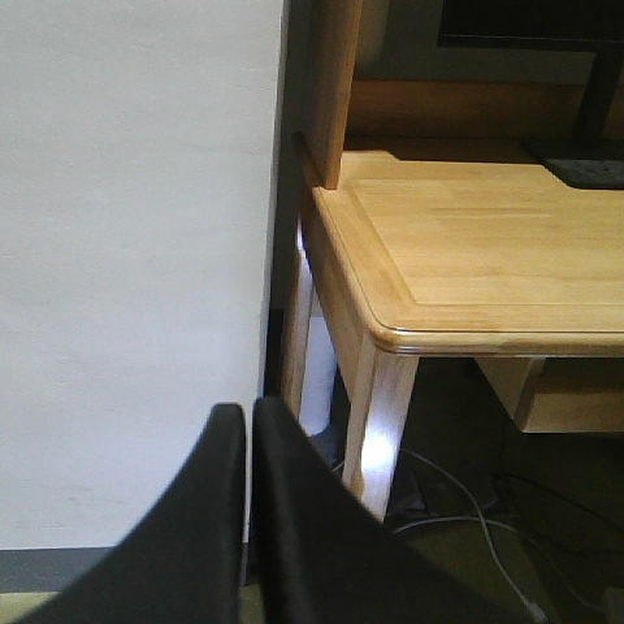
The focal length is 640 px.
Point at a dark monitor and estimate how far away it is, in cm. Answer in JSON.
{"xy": [614, 29], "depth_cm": 75.2}
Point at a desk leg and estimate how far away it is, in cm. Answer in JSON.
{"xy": [385, 376], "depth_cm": 55.1}
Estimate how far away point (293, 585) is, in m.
0.065
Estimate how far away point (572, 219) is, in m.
0.707
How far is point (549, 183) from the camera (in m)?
0.800
